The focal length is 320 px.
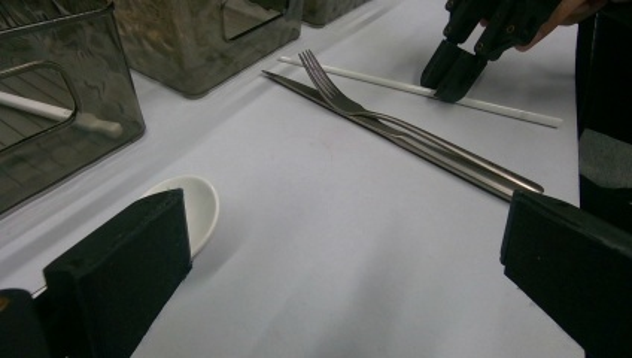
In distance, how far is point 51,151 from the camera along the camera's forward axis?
0.526 ft

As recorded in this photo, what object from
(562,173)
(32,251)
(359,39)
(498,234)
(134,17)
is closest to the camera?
(32,251)

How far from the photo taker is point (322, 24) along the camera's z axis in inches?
13.62

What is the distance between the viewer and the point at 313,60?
0.26 metres

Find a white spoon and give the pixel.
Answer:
[197, 208]

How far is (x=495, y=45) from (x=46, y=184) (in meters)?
0.29

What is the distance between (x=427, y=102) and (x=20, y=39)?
10.17 inches

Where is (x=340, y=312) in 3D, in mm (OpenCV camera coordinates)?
(11, 61, 147)

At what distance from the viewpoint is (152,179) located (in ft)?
0.60

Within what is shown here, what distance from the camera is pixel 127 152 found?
195 mm

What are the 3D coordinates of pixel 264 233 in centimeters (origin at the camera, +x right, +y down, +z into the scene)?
(-2.7, 2.8, 17.0)

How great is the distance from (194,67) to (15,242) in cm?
13.9

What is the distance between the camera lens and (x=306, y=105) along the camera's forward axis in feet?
0.82

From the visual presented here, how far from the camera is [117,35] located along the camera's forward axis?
0.527 ft

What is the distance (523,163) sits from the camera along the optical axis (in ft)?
0.77

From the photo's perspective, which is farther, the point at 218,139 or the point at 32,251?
the point at 218,139

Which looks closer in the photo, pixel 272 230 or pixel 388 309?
pixel 388 309

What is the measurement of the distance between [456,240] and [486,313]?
0.04 meters
